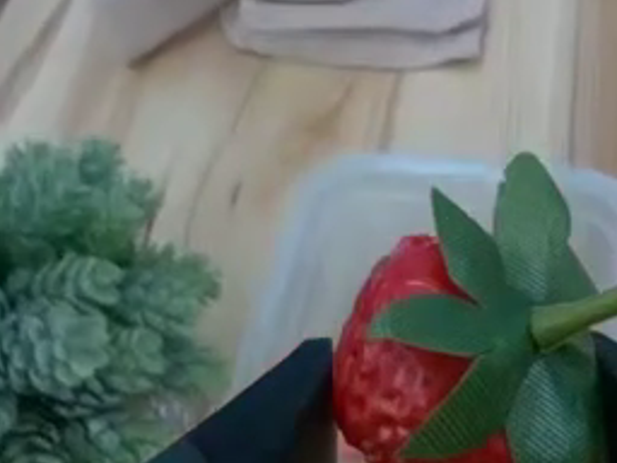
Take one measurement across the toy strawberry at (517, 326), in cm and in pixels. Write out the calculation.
Physical size: about 3.1 cm
Edge pixels: (377, 263), (595, 361)
Size in pixels = sqrt((595 - 377)^2 + (361 - 263)^2) = 239 px
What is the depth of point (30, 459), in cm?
19.0
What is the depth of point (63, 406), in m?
0.20
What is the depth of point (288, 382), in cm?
8.9
